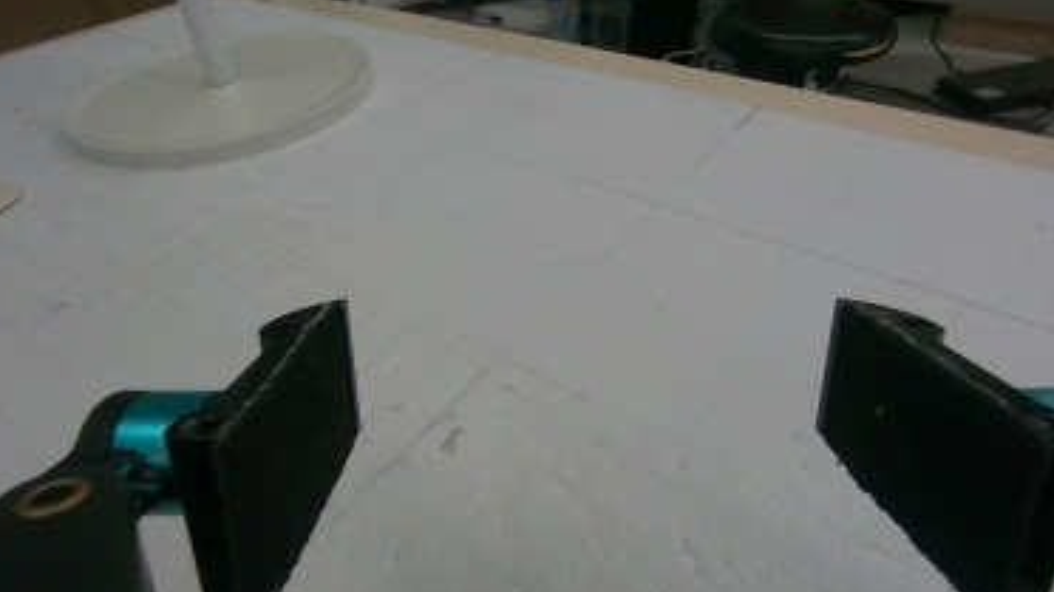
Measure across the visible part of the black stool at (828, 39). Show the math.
True span: about 28.8 cm
Edge pixels: (712, 39), (893, 39)
Span in the image = 893 - 712 = 181 px
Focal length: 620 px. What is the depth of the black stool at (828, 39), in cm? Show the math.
Distance = focal length * true span / span in the image = 620 * 28.8 / 181 = 98.7 cm
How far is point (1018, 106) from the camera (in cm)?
172.0
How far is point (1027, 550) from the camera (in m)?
0.07
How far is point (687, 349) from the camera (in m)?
0.23
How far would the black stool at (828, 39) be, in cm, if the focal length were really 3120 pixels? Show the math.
Distance = focal length * true span / span in the image = 3120 * 28.8 / 181 = 496.4 cm
